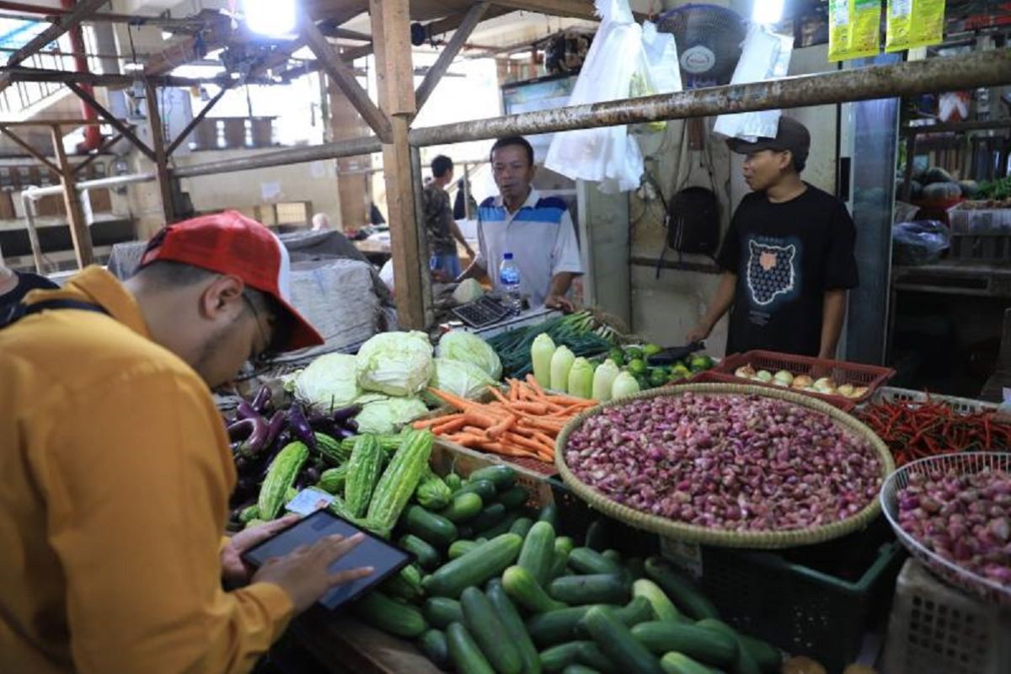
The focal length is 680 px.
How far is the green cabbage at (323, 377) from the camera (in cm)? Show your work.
Endpoints: (293, 390), (361, 390)
Physical span ≈ 33.3 cm
Span in pixels = 361 − 293 = 68 px
Distance from the camera = focal length × physical span ÷ span in pixels = 680 × 33.3 ÷ 68 = 333.0 cm
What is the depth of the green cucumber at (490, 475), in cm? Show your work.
Endpoints: (472, 472), (515, 482)
Physical span ≈ 15.4 cm
Span in pixels = √((515 − 472)² + (482 − 472)²) = 44 px
Distance from the camera = focal length × physical span ÷ span in pixels = 680 × 15.4 ÷ 44 = 238.0 cm
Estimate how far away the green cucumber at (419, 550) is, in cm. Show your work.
Endpoints: (399, 538), (438, 566)
Physical span ≈ 14.9 cm
Span in pixels = √((438 − 399)² + (566 − 538)²) = 48 px
Distance from the camera = focal length × physical span ÷ span in pixels = 680 × 14.9 ÷ 48 = 211.1 cm
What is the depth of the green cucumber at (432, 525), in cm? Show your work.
Endpoints: (403, 512), (455, 539)
Physical span ≈ 18.6 cm
Span in pixels = √((455 − 403)² + (539 − 512)²) = 59 px
Distance from the camera = focal length × physical span ÷ span in pixels = 680 × 18.6 ÷ 59 = 214.4 cm
